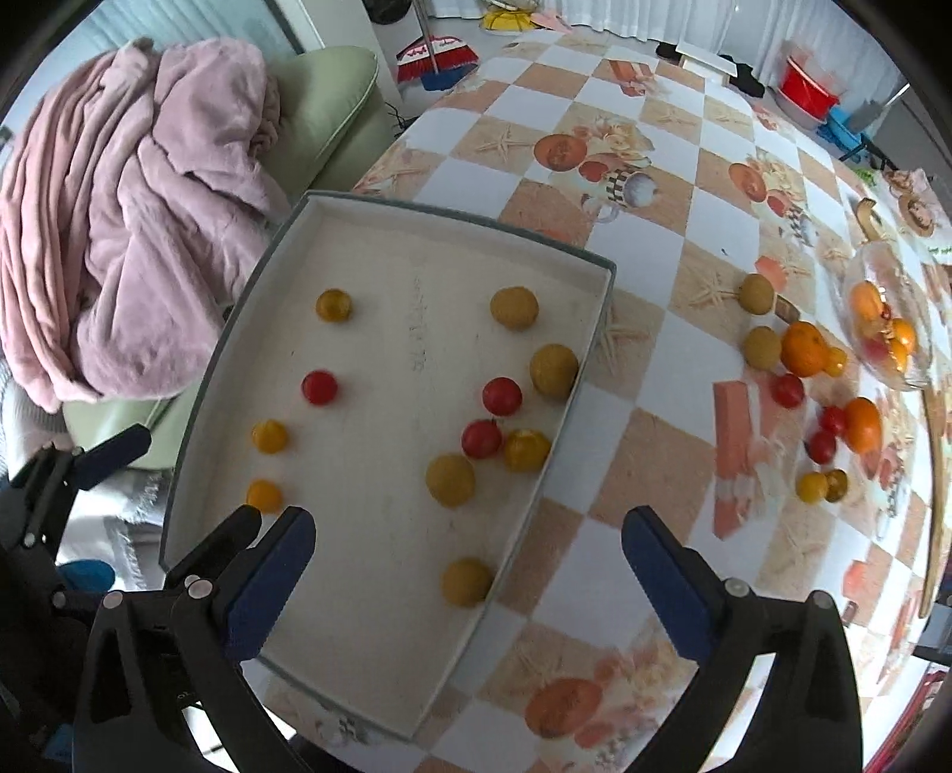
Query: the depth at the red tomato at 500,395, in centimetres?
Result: 18.4
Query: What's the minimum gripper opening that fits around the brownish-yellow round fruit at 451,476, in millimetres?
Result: 24
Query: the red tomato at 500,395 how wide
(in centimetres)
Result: 2.0
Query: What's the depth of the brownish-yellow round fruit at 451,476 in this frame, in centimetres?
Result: 17.2
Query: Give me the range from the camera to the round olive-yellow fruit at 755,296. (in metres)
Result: 0.170
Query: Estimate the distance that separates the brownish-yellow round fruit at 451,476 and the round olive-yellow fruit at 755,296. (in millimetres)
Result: 215
